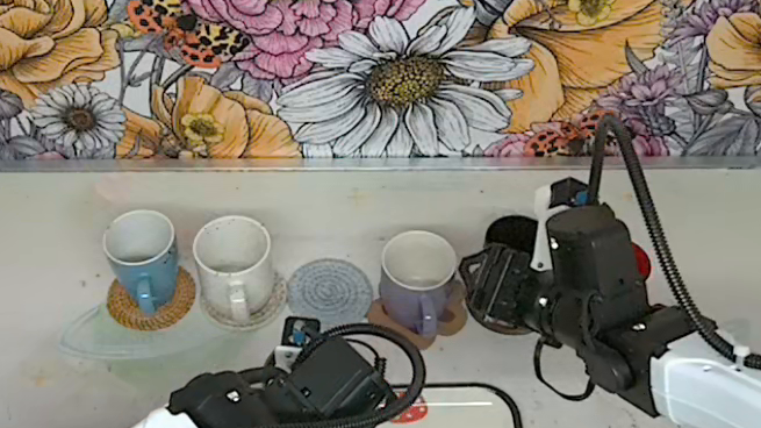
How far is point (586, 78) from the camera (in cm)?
118.7
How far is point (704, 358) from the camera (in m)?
0.619
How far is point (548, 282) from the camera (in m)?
0.793
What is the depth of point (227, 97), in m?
1.203
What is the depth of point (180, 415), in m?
0.557
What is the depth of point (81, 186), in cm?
123.1
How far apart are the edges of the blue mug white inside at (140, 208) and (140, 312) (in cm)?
12.5
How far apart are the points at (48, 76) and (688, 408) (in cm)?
91.4
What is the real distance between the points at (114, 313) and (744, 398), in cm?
73.7
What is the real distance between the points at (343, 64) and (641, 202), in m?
0.603
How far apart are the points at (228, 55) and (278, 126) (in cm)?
13.4
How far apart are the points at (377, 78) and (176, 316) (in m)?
0.413
